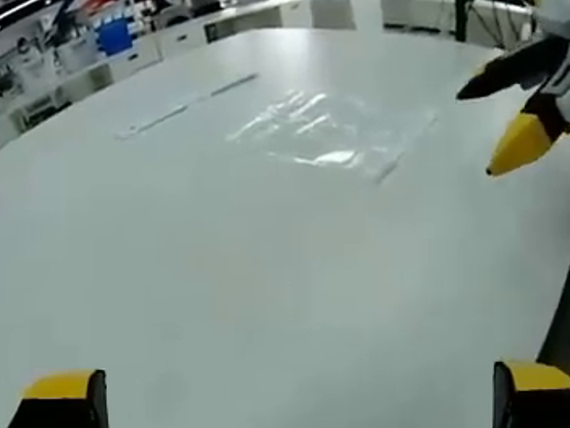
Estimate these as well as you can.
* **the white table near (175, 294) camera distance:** 232 mm
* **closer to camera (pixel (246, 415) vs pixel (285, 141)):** Pixel (246, 415)
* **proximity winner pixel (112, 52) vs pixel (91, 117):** Pixel (91, 117)
